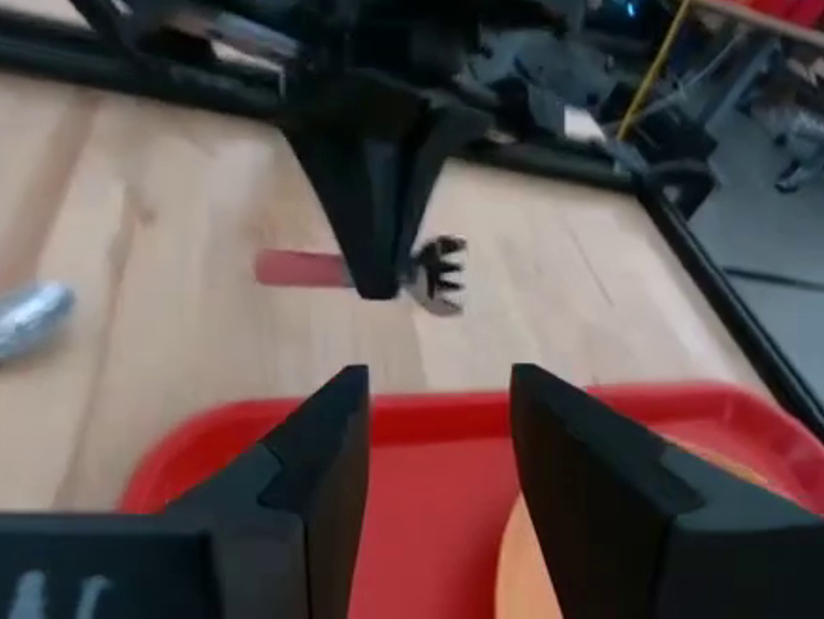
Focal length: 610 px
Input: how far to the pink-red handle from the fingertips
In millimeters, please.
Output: Approximately 167 mm.
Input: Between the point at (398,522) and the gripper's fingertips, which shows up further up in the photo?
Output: The gripper's fingertips.
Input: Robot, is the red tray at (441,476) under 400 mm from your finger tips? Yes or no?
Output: Yes.
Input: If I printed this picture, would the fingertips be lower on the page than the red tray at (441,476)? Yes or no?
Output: No.
